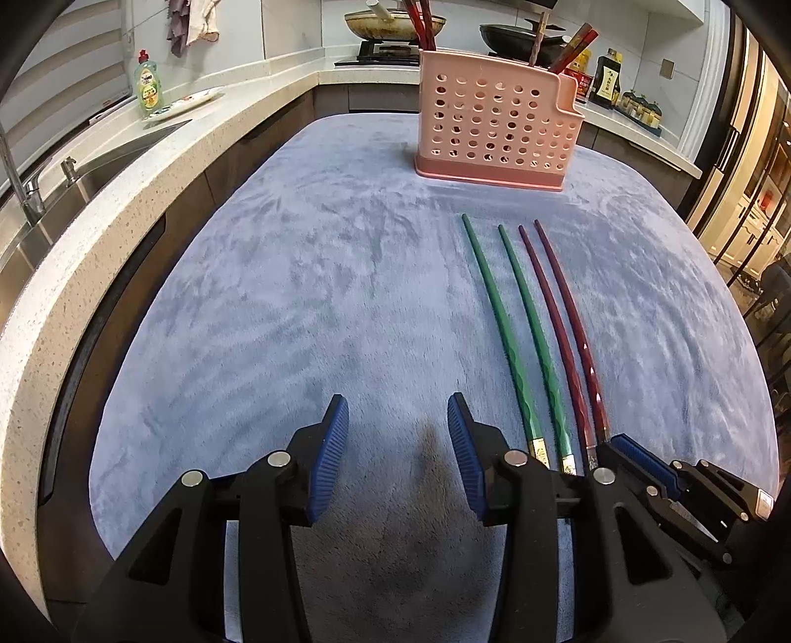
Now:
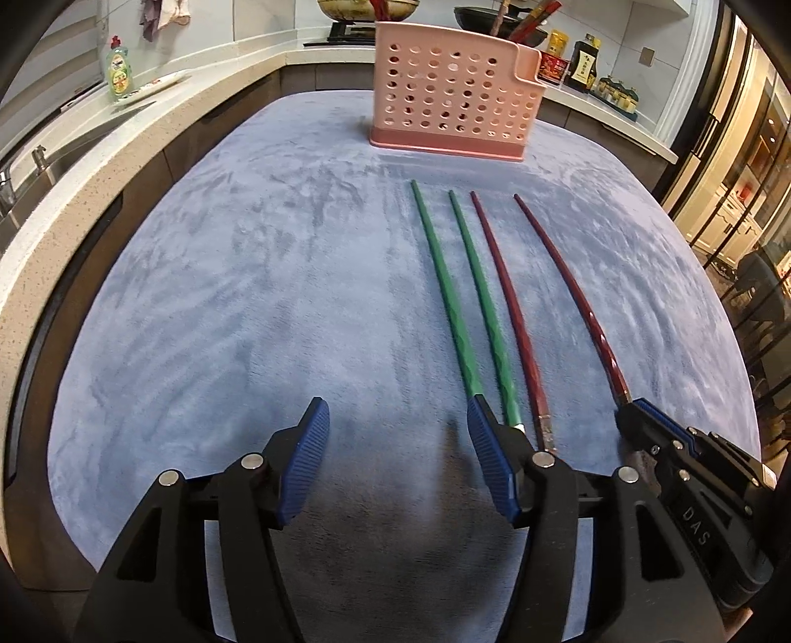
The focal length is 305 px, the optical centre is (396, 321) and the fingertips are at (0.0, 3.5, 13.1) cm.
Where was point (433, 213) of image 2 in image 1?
[486, 250]
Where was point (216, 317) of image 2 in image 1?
[281, 352]
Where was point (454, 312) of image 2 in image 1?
[512, 350]
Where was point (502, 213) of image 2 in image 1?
[548, 249]
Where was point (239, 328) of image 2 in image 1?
[307, 366]
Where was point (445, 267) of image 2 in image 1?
[501, 305]
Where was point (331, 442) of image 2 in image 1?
[403, 475]
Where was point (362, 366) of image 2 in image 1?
[430, 404]
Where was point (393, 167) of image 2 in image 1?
[442, 200]
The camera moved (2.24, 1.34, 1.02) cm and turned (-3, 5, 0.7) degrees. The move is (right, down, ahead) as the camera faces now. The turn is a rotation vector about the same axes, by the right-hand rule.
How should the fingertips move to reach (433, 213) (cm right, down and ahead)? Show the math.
In image 1: (486, 250)
Lens distortion: too large to triangulate
Estimated depth ≈ 22.6 cm
Right of the camera ≈ 2.9 cm
Down from the camera ≈ -8.3 cm
From the fingertips = (right, down, depth) - fingertips = (2.9, -8.3, 22.6) - (0.0, 3.5, 13.1) = (2.9, -11.8, 9.5) cm
Would closing now pinch that exact spot? no
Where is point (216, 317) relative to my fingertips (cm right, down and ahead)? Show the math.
In image 1: (281, 352)
Lens distortion: too large to triangulate
Estimated depth ≈ 15.9 cm
Right of the camera ≈ -10.7 cm
Down from the camera ≈ -0.2 cm
From the fingertips = (right, down, depth) - fingertips = (-10.7, -0.2, 15.9) - (0.0, 3.5, 13.1) = (-10.7, -3.7, 2.8) cm
Would closing now pinch that exact spot? no
